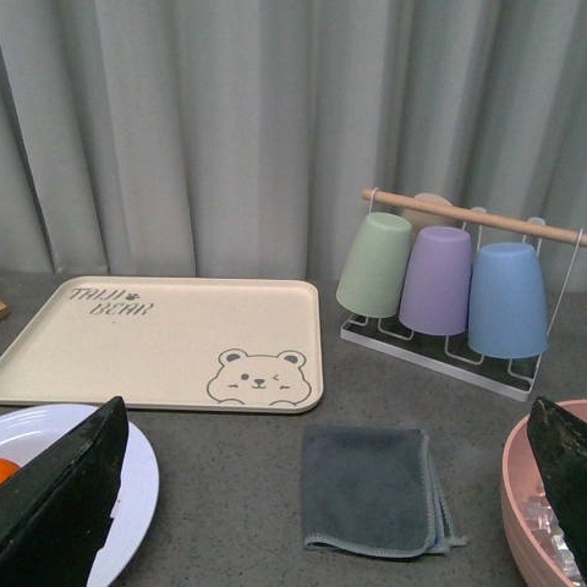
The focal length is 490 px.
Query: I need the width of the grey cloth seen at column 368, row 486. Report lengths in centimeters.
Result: 12.4 cm
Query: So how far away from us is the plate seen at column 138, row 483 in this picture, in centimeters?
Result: 40.5 cm
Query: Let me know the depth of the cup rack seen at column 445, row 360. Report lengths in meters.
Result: 0.591 m
